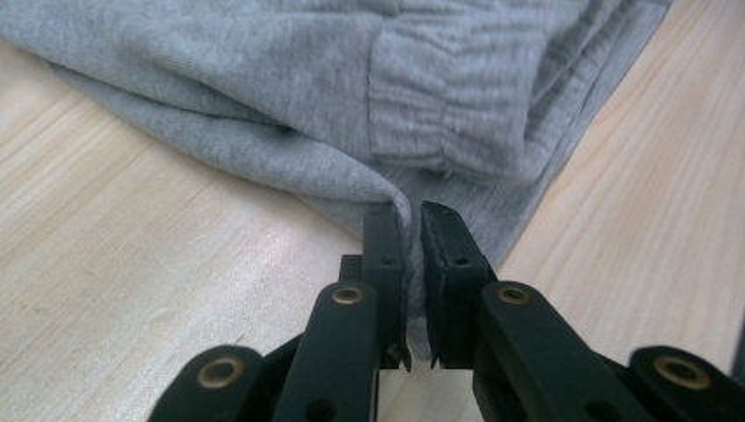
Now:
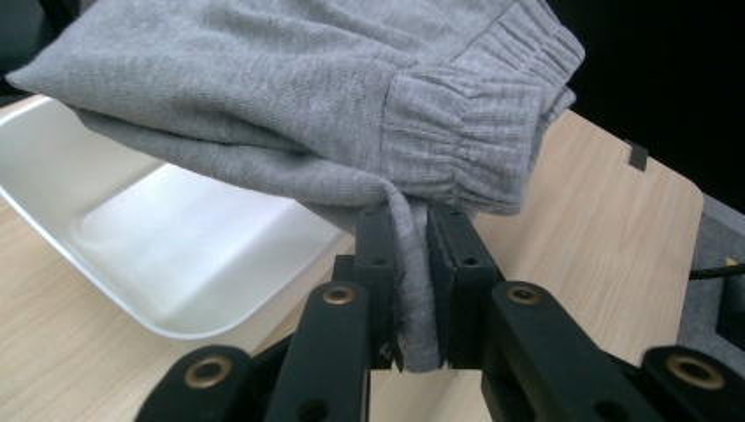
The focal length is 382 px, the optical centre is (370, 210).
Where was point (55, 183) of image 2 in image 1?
out of view
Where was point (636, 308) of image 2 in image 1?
out of view
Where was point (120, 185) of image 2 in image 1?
out of view
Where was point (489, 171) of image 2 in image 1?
moved
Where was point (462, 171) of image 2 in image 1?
moved
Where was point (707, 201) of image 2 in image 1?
out of view
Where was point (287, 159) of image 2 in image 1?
moved
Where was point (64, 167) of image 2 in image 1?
out of view
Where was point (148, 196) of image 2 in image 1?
out of view
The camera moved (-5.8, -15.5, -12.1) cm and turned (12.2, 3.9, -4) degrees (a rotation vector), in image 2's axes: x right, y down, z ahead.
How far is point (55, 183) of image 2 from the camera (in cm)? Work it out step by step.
Match in image 1: out of view, so can't triangulate
Depth: about 26.9 cm
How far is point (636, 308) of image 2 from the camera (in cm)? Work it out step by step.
Match in image 1: out of view, so can't triangulate
Depth: about 35.3 cm
